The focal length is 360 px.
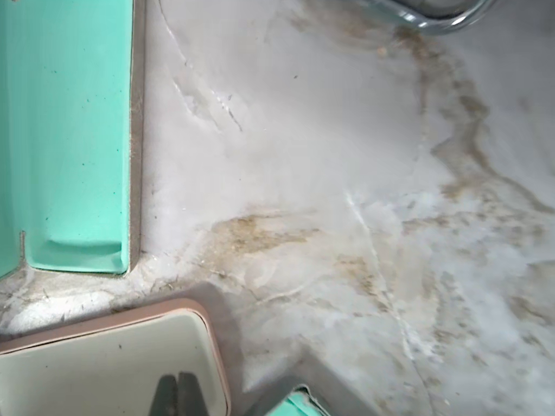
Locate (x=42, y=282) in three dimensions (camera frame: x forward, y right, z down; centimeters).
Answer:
(20.2, -14.6, 4.4)

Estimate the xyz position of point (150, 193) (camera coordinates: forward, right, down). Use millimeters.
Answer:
(200, -73, -8)

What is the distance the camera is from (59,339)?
19.6cm

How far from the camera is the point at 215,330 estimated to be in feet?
0.697

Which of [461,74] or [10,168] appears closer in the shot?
[10,168]

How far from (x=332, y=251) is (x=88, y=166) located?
0.143 meters

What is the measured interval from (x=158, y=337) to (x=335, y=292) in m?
0.101

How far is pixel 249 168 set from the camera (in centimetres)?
20.2

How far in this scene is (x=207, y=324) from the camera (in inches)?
7.78

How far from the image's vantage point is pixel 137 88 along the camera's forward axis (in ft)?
0.596

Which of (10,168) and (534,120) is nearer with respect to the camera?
(10,168)

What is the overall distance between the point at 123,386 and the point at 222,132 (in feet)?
0.510

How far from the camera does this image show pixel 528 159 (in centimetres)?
21.1

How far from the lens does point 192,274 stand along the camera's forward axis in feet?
0.681

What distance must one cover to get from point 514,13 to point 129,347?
0.253 metres

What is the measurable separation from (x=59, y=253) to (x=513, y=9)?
25.8 centimetres

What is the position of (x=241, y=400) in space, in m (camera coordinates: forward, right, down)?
(0.218, -0.023, 0.103)

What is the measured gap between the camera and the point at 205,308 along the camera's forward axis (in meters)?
0.211

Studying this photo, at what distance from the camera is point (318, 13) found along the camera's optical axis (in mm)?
196

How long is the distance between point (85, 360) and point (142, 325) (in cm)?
5.1

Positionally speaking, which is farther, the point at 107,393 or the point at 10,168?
the point at 107,393
